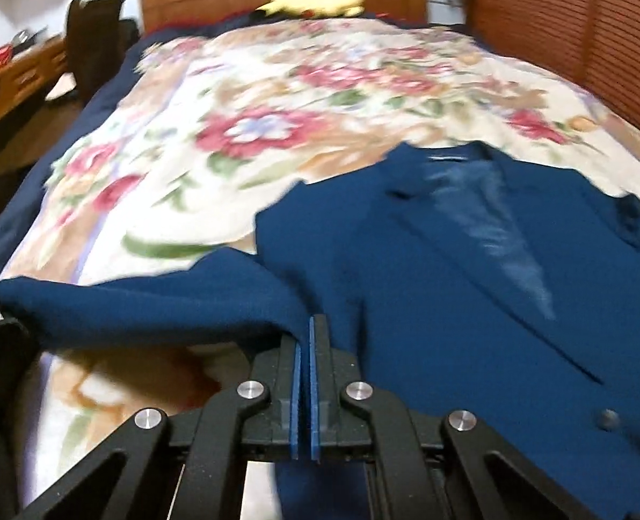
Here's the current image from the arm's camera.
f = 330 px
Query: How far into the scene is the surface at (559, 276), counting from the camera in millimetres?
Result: 267 millimetres.
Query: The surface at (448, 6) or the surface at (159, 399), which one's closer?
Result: The surface at (159, 399).
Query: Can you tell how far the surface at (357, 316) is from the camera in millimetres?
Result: 245 millimetres.
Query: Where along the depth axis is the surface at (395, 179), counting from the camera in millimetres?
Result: 354 millimetres.
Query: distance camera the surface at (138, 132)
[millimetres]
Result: 530 millimetres.
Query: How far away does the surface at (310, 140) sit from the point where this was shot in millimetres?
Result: 451 millimetres.
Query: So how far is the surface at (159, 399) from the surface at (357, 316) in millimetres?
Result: 159 millimetres.
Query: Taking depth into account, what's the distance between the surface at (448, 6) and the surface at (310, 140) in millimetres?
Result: 1797 millimetres.
